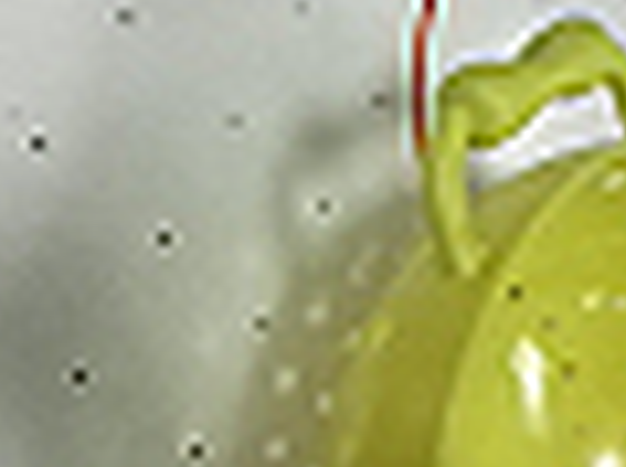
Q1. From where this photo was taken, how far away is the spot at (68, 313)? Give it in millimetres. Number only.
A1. 151

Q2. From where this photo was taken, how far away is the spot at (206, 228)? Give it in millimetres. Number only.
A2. 168

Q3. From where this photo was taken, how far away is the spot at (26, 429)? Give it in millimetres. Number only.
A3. 147

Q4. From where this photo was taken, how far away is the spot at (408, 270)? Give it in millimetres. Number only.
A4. 151

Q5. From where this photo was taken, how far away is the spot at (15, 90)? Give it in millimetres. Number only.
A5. 146

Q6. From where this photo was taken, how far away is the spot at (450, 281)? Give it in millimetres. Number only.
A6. 136

